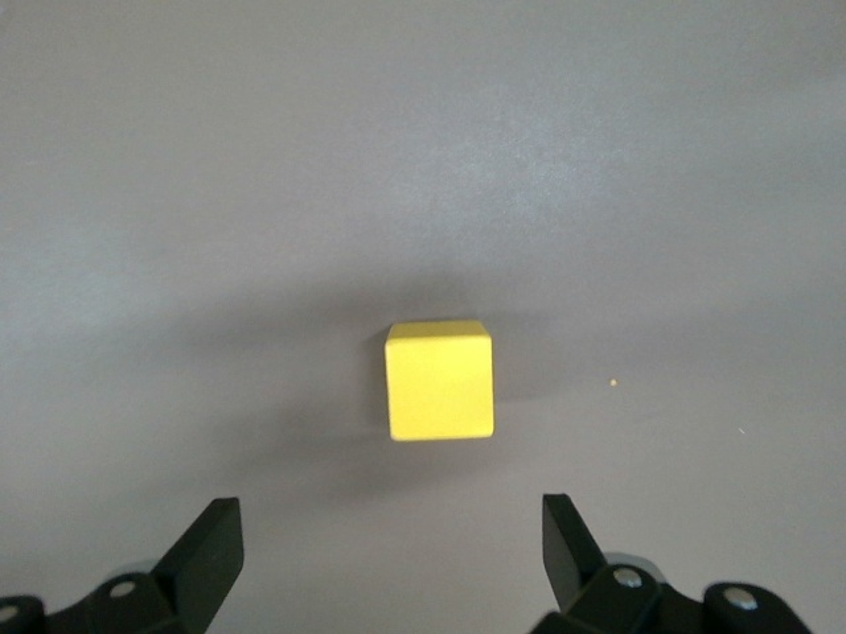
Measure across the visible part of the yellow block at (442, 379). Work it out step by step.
Physical size ≈ 5.1 cm
Edge pixels: (387, 382), (494, 378)
Size in pixels = √((494 − 387)² + (382 − 378)²) = 107 px
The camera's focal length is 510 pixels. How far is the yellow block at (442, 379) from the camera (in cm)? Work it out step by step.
Distance from the camera = focal length × physical size / size in pixels = 510 × 5.1 / 107 = 24.3 cm
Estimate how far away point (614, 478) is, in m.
0.30
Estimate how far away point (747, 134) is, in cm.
26.5
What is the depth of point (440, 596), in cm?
31.2
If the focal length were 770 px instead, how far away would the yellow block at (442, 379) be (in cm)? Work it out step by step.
Distance from the camera = focal length × physical size / size in pixels = 770 × 5.1 / 107 = 36.7 cm
